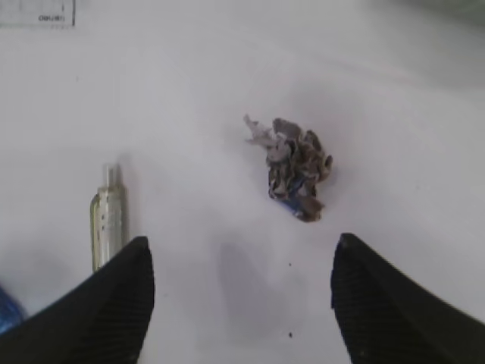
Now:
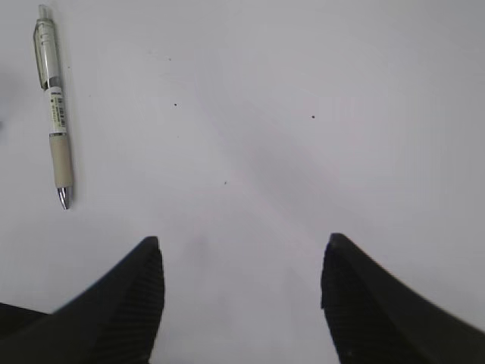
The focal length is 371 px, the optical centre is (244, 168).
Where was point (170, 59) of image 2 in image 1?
[291, 263]
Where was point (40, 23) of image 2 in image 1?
[103, 196]
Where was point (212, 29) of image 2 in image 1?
[364, 226]
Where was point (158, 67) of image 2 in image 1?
[270, 271]
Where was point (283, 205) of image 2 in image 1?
out of view
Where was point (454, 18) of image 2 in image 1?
out of view
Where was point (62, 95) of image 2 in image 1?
hidden
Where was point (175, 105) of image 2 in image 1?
[291, 332]
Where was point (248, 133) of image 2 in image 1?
out of view
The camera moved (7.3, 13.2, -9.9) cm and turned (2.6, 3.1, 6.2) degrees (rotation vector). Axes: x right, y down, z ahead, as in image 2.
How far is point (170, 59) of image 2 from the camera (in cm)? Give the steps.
Match in image 1: (291, 263)
Lens distortion: small
Corrected for the turn = (291, 263) rotated by (-2.6, -3.1, -6.2) degrees = (282, 276)
Disparity in y = 276 - 59 = 217 px
Pixels from centre = 276 - 168 = 108 px
Depth = (focal length * move down - pixels from centre * move ahead) / disparity = (371 * 13.2 - 108 * (-9.9)) / 217 = (4897.2 - (-1069.2)) / 217 = 5966.4 / 217 = 27.5 cm
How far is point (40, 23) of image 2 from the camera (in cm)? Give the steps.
Match in image 1: (103, 196)
Lens distortion: small
Corrected for the turn = (103, 196) rotated by (-2.6, -3.1, -6.2) degrees = (84, 230)
Disparity in y = 230 - 23 = 207 px
Pixels from centre = 230 - 168 = 62 px
Depth = (focal length * move down - pixels from centre * move ahead) / disparity = (371 * 13.2 - 62 * (-9.9)) / 207 = (4897.2 - (-613.8)) / 207 = 5511 / 207 = 26.6 cm
